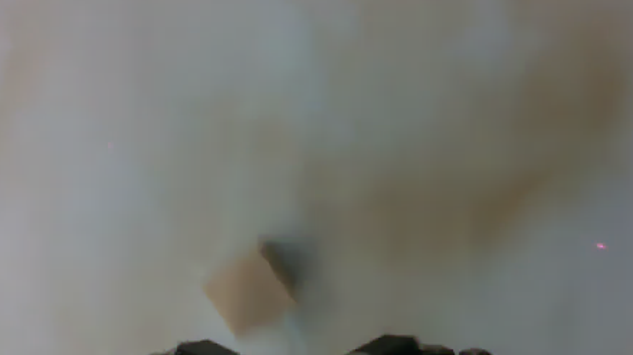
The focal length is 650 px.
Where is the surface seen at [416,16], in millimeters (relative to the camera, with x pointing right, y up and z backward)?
(49, 79, -319)

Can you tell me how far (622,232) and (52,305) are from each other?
28.3 cm

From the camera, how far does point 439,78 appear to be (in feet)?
1.055

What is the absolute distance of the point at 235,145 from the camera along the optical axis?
1.038 feet

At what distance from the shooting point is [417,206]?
32.5 cm

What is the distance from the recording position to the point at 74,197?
1.024 ft

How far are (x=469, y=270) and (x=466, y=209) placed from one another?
31mm

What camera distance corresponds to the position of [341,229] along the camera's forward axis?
322 mm

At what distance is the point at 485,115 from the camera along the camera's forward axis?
32.5 cm

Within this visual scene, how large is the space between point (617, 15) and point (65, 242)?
293 millimetres

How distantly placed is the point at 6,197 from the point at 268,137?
0.128 metres

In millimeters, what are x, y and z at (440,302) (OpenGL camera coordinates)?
(62, -62, -326)

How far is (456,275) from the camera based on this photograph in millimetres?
327

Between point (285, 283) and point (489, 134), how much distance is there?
12.6 cm

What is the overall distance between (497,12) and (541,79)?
40 mm

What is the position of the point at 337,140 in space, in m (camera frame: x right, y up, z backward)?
(0.010, 0.018, -0.320)

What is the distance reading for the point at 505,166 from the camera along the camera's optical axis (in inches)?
12.83

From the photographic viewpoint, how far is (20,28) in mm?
304
